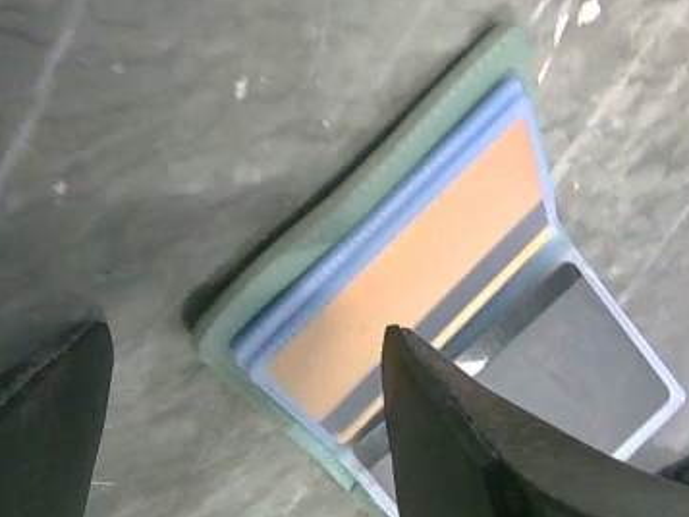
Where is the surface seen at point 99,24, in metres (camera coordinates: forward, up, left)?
(0.116, 0.037, 0.039)

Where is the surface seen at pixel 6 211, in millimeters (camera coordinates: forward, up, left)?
(122, 8, 57)

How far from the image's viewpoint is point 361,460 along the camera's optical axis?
0.738 feet

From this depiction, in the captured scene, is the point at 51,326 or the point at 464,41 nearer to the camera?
the point at 51,326

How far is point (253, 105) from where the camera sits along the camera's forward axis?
14.4cm

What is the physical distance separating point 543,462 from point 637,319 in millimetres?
276

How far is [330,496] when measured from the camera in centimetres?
24.7

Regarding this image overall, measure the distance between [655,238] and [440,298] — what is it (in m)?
0.139

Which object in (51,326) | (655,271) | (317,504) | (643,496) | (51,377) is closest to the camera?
(643,496)

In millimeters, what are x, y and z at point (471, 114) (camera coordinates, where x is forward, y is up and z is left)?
(177, 33, -29)

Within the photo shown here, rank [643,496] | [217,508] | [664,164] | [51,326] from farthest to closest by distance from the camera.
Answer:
[664,164], [217,508], [51,326], [643,496]

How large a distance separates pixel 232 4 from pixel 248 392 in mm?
94

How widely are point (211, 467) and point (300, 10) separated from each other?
11.9cm

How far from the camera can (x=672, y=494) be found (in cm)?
7.1

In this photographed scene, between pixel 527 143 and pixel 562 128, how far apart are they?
0.034 meters

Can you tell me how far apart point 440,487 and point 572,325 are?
163mm

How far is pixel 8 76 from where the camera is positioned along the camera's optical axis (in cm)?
11.1

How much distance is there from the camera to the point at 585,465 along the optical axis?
8.2cm

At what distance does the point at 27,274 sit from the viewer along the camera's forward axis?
130 mm

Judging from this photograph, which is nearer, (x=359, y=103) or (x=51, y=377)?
(x=51, y=377)

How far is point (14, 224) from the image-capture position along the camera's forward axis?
0.124 meters

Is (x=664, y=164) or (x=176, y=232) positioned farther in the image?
(x=664, y=164)

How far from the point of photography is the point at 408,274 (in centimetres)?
18.9
